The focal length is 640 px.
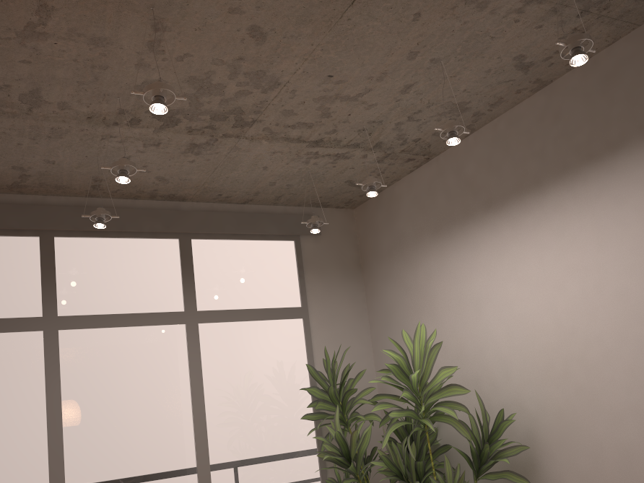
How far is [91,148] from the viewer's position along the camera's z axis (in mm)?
4063

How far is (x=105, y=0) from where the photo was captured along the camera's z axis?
2718mm

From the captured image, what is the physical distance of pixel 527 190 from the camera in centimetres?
406

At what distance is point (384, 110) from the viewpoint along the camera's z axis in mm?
4014

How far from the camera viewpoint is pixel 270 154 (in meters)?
4.48

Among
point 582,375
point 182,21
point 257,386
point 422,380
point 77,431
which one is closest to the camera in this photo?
point 182,21

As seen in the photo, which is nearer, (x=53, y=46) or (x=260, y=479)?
(x=53, y=46)

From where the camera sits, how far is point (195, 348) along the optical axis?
4919 millimetres

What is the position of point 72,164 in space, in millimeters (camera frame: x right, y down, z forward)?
(-1649, -502, 4274)

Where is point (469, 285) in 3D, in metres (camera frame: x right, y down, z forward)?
(1.05, 0.31, 4.52)

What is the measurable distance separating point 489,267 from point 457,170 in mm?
782

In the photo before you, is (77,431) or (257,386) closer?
(77,431)

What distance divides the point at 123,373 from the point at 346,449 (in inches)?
68.0

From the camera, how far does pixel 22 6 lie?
270cm

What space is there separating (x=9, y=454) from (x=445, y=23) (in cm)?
378

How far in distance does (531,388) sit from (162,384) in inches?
104

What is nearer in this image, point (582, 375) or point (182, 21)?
point (182, 21)

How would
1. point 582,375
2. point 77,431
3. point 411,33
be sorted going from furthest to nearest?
point 77,431 > point 582,375 > point 411,33

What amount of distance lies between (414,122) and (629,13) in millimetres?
1394

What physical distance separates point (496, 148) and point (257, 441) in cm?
284

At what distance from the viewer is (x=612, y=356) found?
346cm

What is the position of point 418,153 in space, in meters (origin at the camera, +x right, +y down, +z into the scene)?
(0.72, -0.65, 4.79)

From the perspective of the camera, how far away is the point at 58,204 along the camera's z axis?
188 inches
